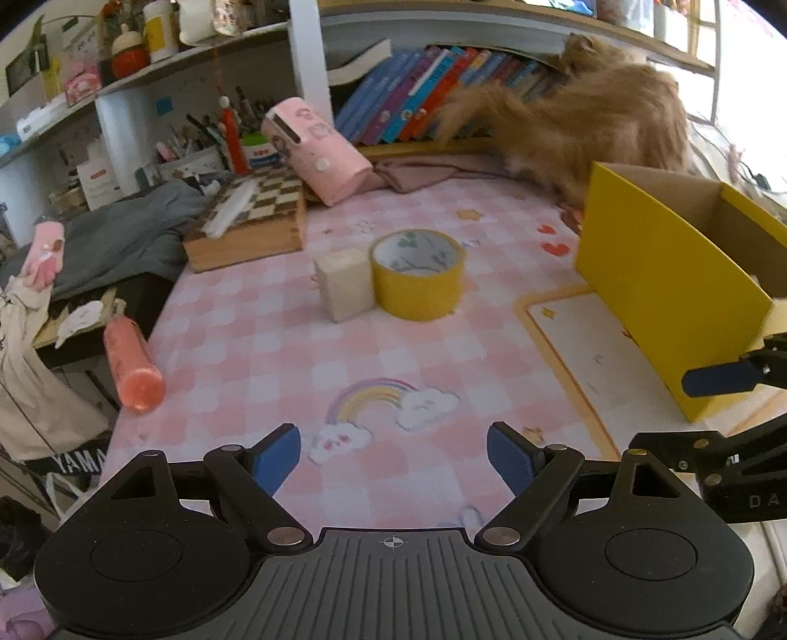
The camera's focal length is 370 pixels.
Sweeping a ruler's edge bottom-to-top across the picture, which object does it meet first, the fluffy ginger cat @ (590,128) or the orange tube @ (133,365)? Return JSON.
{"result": "the orange tube"}
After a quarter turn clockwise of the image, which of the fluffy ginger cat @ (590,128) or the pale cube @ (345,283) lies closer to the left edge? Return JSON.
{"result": "the pale cube"}
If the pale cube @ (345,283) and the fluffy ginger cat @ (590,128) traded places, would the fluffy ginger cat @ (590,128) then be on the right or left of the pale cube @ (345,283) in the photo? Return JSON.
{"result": "left"}
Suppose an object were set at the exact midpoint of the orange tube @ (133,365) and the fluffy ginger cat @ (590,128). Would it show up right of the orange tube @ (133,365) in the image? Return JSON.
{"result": "yes"}
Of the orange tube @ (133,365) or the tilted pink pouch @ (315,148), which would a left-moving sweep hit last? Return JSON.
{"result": "the orange tube"}
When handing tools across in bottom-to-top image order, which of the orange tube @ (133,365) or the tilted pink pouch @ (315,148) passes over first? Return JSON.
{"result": "the orange tube"}
